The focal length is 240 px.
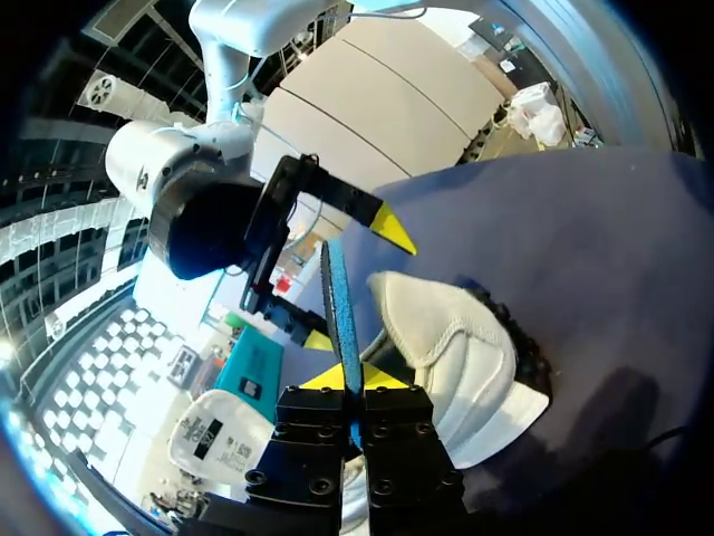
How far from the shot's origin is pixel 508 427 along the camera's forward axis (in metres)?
0.092

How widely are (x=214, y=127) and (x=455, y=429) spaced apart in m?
0.390

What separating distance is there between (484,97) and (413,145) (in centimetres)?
115.9

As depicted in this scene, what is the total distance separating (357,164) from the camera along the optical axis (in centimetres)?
198.1

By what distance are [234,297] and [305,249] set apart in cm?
123.7

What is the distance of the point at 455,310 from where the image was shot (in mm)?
93

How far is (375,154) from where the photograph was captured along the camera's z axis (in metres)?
1.954

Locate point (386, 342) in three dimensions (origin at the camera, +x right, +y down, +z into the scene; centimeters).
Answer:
(1.9, 4.2, 13.9)

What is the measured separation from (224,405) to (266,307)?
8.8 centimetres

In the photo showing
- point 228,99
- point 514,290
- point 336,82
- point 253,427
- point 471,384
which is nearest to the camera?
point 471,384

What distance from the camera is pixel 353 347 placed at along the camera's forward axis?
93 millimetres

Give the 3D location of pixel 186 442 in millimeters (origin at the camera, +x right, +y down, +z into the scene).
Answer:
(-116, 116, 98)

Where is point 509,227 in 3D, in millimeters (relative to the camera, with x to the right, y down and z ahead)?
(161, -48, 206)

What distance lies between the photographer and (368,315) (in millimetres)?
366

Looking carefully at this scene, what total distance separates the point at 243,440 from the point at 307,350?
0.389 metres

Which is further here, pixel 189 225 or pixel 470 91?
pixel 470 91

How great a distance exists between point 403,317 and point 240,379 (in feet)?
1.733

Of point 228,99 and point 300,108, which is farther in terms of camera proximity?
point 300,108

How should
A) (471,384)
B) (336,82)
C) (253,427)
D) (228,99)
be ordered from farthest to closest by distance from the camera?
1. (336,82)
2. (228,99)
3. (253,427)
4. (471,384)

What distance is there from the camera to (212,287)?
139.0 centimetres

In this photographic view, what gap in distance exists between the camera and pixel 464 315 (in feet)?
0.303

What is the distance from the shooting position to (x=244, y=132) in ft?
0.861

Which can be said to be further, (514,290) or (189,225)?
(514,290)
